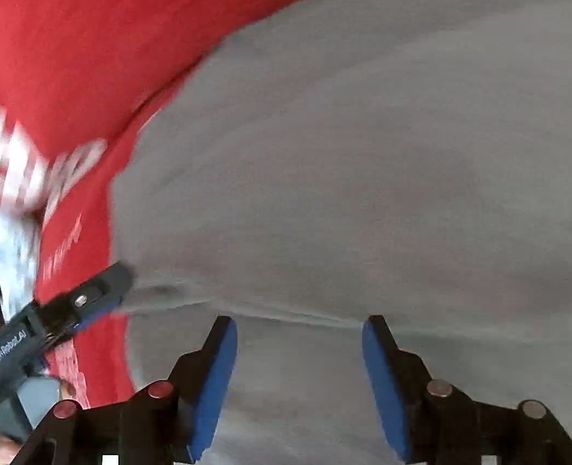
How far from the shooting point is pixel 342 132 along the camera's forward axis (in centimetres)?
15.5

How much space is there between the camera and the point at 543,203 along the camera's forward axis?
9.6 centimetres

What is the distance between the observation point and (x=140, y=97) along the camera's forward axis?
324mm

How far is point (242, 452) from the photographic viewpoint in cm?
15.9

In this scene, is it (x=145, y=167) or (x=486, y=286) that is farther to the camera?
(x=145, y=167)

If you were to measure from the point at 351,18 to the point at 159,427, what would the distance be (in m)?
0.205

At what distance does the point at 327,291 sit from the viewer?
0.481 feet

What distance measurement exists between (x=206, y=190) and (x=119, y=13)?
0.160 meters

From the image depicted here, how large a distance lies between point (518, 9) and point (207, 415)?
0.203m

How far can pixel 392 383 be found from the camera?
81mm

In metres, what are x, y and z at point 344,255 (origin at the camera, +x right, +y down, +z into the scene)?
(0.025, 0.010, 0.144)

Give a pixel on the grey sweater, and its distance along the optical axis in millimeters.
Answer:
(443, 152), 124 millimeters

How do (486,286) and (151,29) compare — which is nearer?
(486,286)

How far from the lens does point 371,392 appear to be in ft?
0.418

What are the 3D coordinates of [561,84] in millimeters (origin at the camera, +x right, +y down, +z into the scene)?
(111, -61, 92)

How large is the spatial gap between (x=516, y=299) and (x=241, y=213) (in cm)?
14.1

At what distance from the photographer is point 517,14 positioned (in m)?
0.104

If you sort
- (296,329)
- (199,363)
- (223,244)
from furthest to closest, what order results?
(223,244), (296,329), (199,363)
